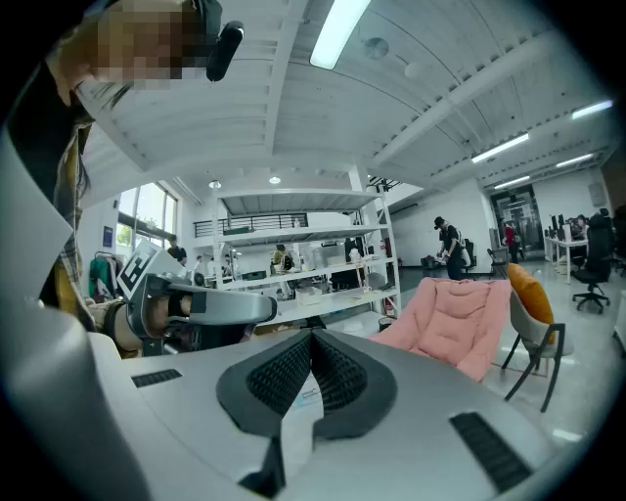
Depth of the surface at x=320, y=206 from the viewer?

2.03 m

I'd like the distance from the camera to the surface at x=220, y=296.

0.12 m

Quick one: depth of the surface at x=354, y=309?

2.38 m

